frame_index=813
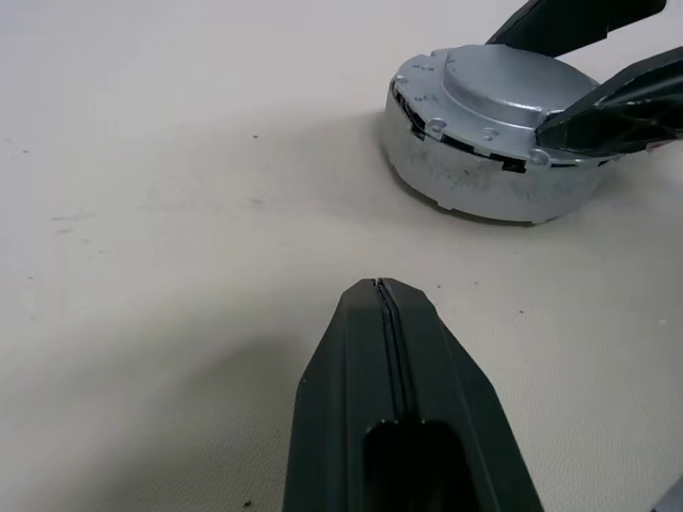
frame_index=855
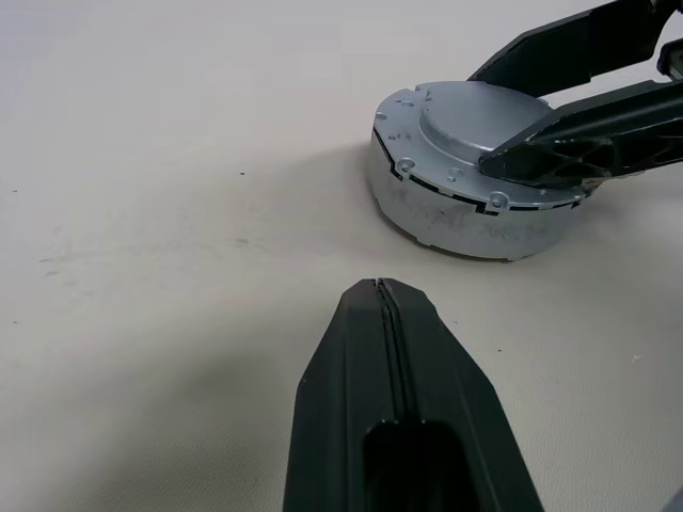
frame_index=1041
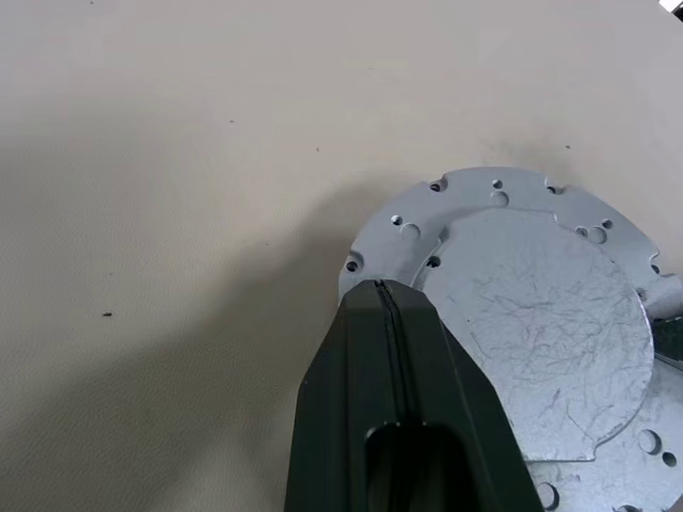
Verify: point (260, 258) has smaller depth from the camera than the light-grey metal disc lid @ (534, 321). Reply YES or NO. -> NO
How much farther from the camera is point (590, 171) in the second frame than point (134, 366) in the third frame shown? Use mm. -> 29 mm
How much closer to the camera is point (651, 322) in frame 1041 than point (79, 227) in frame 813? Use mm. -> 48 mm
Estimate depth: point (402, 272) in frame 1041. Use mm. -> 103 mm
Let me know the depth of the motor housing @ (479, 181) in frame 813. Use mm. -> 149 mm
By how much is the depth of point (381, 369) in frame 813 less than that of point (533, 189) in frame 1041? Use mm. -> 51 mm
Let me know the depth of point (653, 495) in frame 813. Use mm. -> 100 mm
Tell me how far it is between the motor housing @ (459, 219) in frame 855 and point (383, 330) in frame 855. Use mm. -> 91 mm
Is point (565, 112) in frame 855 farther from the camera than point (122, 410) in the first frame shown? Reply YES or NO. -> YES
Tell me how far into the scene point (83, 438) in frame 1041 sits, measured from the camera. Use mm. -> 93 mm
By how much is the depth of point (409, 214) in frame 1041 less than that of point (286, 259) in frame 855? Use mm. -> 47 mm
